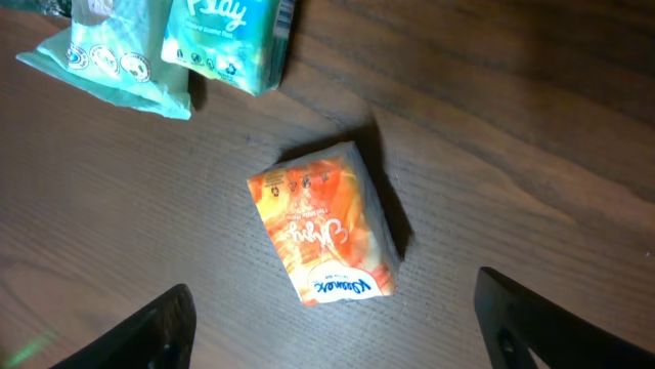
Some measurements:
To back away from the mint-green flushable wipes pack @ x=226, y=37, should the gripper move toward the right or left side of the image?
right
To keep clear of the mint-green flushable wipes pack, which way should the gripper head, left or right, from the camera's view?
right
